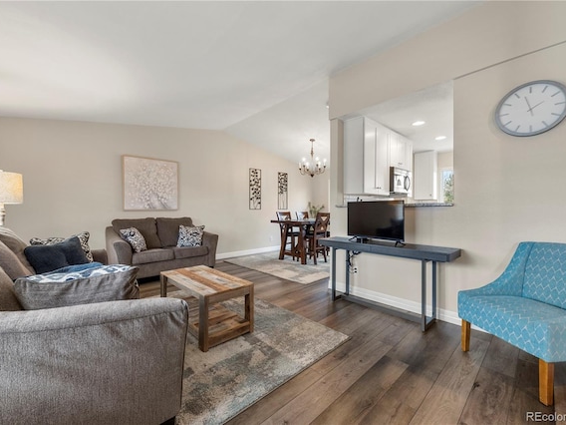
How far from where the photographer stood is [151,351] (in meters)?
1.04

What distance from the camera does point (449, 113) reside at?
3.49 metres

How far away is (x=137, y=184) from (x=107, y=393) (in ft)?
13.4

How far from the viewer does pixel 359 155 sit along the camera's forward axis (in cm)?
333

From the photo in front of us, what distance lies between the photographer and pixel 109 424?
98 cm

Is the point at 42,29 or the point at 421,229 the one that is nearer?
the point at 42,29

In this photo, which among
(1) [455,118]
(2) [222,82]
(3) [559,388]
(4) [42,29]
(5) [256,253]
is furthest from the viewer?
(5) [256,253]

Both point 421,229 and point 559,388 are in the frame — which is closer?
point 559,388

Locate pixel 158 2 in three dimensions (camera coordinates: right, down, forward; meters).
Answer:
(-0.91, -1.53, 1.85)

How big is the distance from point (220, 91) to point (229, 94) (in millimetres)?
162

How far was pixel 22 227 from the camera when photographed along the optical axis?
3.53 meters

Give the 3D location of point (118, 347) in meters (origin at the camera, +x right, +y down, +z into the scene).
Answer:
(-0.64, 0.52, 0.97)

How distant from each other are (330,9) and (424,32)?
106cm

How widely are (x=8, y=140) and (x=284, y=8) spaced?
161 inches

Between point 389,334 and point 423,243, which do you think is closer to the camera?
point 389,334

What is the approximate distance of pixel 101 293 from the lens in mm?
1138

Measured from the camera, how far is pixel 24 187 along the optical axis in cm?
352

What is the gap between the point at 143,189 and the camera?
4474 millimetres

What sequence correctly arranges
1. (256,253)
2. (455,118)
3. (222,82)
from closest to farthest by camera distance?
(455,118), (222,82), (256,253)

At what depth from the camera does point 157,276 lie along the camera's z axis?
3961 millimetres

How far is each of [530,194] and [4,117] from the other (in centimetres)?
600

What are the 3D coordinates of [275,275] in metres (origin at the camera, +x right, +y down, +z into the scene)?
(-0.13, 1.00, 4.08)

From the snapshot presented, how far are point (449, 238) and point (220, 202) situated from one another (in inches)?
166
